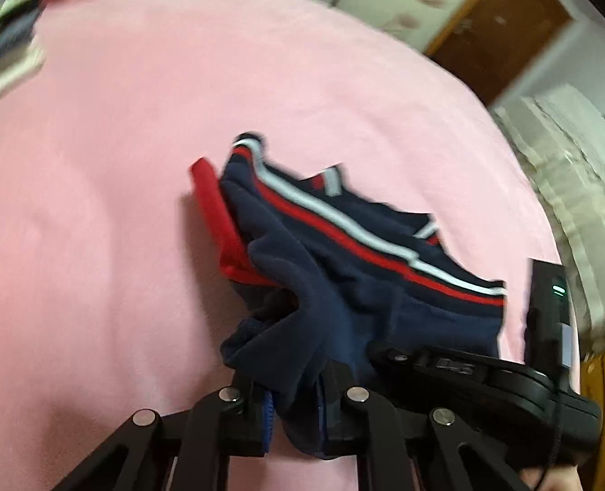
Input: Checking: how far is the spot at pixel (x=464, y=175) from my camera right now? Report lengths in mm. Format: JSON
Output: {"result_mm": 359}
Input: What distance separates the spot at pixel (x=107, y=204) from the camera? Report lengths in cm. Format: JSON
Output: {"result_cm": 13.6}
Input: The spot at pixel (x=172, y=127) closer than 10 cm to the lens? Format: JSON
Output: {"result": false}
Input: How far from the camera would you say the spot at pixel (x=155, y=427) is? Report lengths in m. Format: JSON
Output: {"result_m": 0.055}
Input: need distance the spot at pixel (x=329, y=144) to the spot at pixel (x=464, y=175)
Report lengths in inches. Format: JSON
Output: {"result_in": 9.6}
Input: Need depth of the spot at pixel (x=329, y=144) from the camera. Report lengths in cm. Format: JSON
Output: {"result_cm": 24.3}
